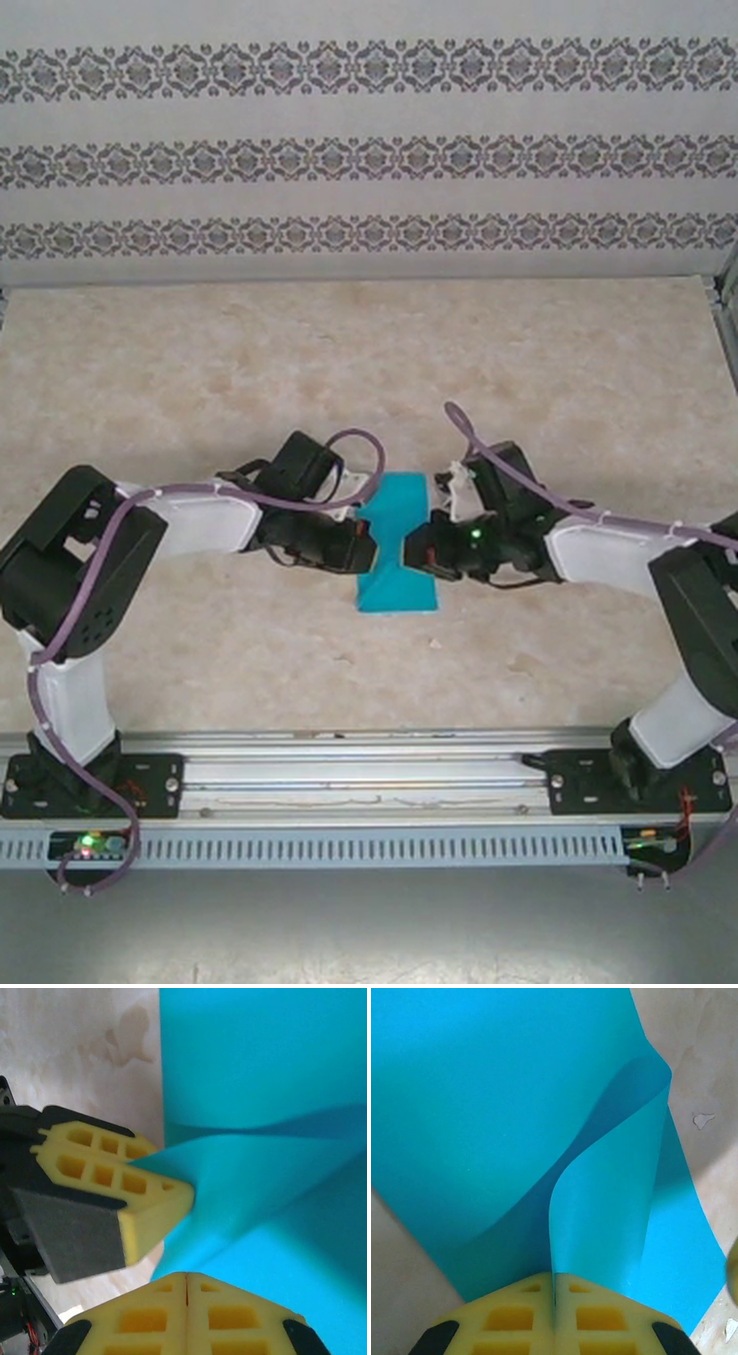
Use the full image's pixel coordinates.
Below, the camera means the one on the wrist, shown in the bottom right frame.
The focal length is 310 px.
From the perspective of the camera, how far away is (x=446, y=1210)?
7.6cm

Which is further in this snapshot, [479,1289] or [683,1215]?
[683,1215]

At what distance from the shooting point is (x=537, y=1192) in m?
0.090

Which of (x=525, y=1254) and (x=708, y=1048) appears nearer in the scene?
(x=525, y=1254)

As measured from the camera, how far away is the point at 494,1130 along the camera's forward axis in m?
0.081

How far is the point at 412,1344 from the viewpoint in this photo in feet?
0.242

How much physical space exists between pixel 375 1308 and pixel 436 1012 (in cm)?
6.9

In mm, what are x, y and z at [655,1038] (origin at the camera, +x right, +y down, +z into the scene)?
(37, -49, 114)

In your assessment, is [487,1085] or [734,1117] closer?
[487,1085]

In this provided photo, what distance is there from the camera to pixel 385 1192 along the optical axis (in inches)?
2.68

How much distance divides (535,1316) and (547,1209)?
3.2 centimetres

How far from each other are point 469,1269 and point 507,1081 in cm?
5.0

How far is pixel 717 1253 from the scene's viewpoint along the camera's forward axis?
150mm

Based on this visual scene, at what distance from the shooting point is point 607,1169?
0.104 meters

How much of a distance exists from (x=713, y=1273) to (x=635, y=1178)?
3.01 inches

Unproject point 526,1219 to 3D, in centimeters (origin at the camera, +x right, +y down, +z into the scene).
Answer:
(-0.8, 1.4, 8.8)

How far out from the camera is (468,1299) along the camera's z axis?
3.17 inches
